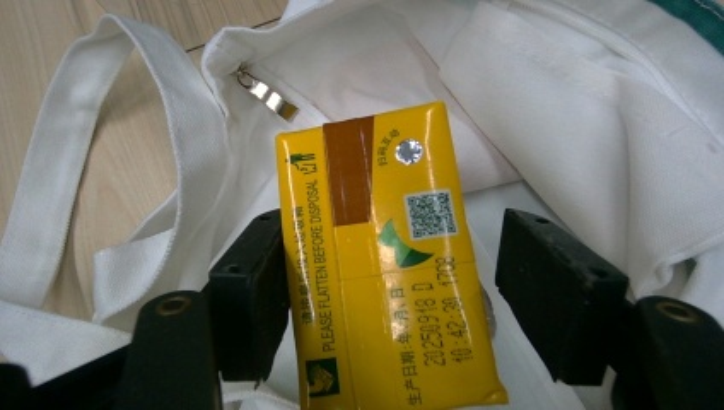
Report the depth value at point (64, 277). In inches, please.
7.3 in
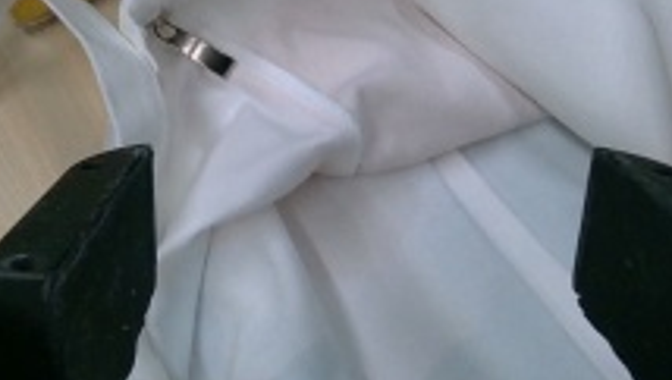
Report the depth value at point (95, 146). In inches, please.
10.4 in
